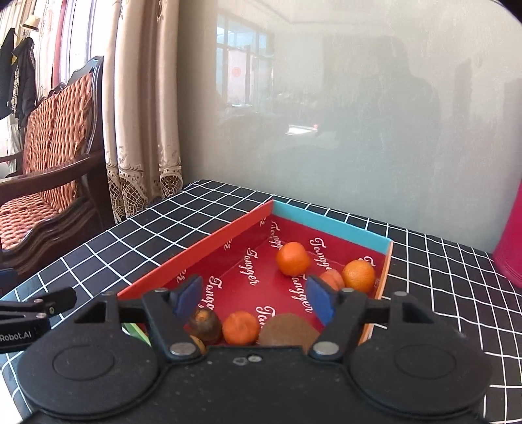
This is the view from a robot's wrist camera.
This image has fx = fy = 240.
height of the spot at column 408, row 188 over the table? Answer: 6.5 centimeters
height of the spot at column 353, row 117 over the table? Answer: 17.4 centimeters
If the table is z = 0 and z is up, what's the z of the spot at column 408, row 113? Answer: 20.5 centimeters
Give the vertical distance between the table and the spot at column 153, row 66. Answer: 28.5 centimeters
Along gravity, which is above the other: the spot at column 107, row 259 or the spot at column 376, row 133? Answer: The spot at column 376, row 133
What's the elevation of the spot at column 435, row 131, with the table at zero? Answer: 18.6 centimeters
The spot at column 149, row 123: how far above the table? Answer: 13.6 centimeters
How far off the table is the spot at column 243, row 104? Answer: 17.4 centimeters
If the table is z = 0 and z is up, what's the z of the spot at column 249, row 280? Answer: 0.0 centimeters
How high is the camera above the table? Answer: 19.0 centimeters
